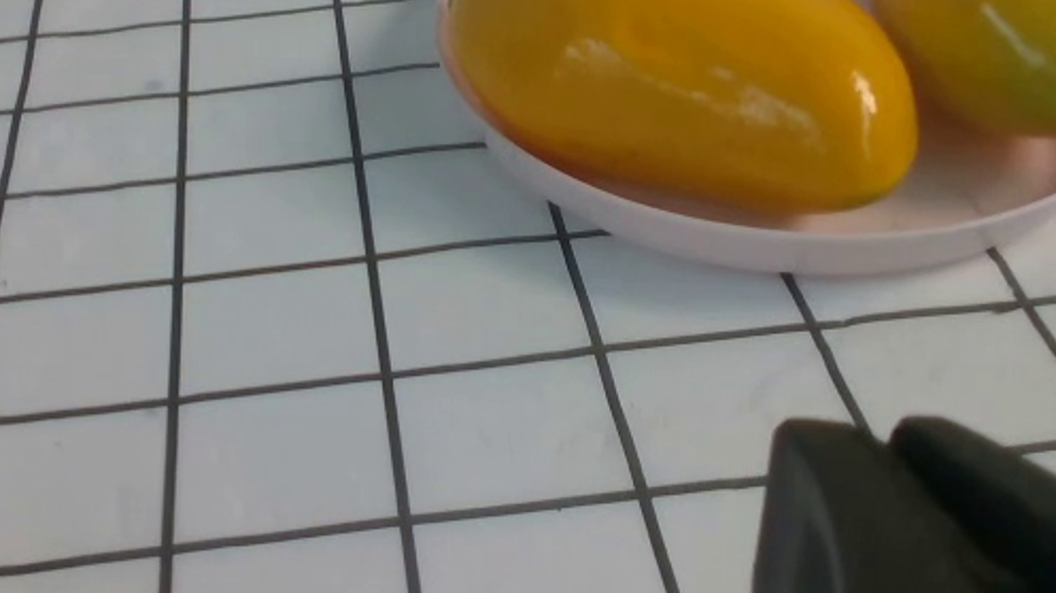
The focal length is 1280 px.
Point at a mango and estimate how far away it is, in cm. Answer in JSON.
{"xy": [644, 52], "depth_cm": 29.1}
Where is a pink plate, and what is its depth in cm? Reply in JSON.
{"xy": [974, 190], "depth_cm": 31.2}
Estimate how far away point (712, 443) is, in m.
0.266
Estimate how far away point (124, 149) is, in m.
0.357
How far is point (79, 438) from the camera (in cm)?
28.0
